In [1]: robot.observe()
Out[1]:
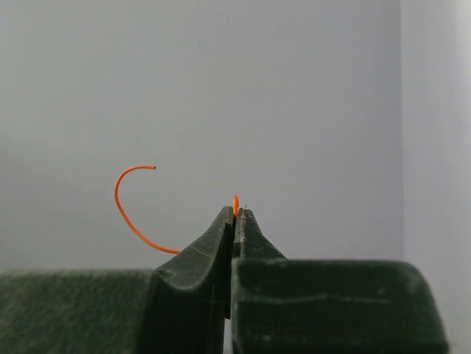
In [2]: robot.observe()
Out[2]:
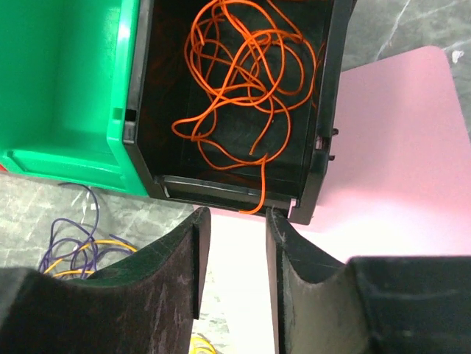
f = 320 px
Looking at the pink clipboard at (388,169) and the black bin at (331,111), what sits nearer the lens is the black bin.
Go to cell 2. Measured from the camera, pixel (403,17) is nine inches away.
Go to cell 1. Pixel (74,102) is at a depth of twenty-eight inches.
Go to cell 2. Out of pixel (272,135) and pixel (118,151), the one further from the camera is pixel (272,135).
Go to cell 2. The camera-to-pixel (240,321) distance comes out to eleven inches.
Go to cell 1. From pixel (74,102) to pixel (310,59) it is twenty-one inches.
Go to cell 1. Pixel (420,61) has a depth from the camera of twenty-two inches.
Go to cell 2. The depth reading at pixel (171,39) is eight inches.
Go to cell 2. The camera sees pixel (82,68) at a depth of eleven inches.
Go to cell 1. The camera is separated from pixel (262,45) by twenty-five inches.
